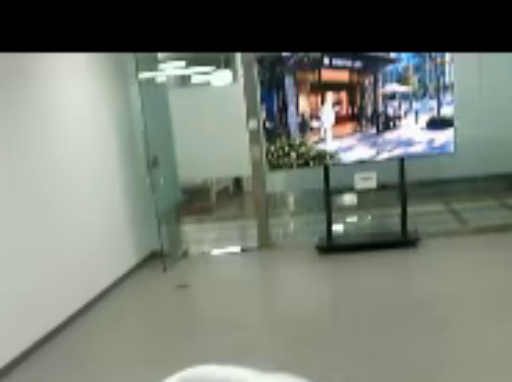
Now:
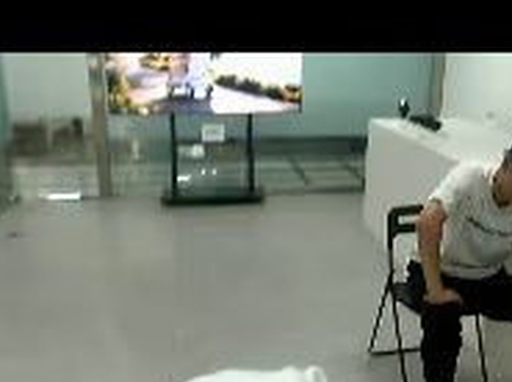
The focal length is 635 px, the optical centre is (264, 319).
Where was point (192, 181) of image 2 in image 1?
[346, 228]
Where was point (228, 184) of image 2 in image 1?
[382, 229]
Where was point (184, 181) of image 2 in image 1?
[338, 229]
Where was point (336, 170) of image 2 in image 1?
[494, 209]
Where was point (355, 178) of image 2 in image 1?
out of view
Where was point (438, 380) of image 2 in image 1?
out of view
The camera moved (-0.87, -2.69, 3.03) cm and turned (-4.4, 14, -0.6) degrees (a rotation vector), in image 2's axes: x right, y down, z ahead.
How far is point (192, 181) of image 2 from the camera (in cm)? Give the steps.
Match in image 1: (346, 228)
Lens distortion: small
Without the rotation = (346, 228) rotated by (4.4, -14, 0.6) degrees = (191, 178)
Parallax in y = 178 - 181 = -3 px, too small to triangulate
Estimated depth ~ 510.1 cm
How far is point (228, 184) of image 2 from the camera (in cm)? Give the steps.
Match in image 1: (382, 229)
Lens distortion: small
Without the rotation = (382, 229) rotated by (4.4, -14, 0.6) degrees = (227, 181)
Parallax in y = 181 - 184 = -3 px, too small to triangulate
Estimated depth ~ 515.2 cm
